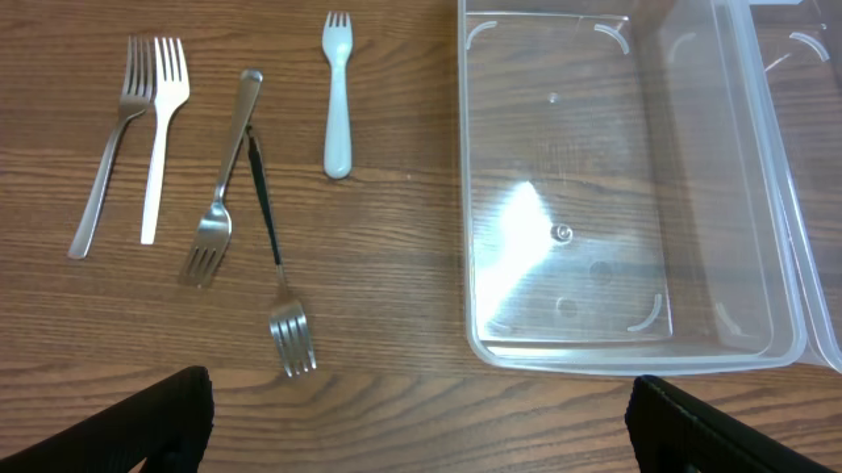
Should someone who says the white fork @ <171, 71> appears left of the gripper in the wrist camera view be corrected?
No
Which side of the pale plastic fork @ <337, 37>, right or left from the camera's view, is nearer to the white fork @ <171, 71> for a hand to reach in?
Left
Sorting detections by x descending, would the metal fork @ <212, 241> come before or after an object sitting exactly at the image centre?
After
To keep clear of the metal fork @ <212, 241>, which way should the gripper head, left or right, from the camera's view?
Right
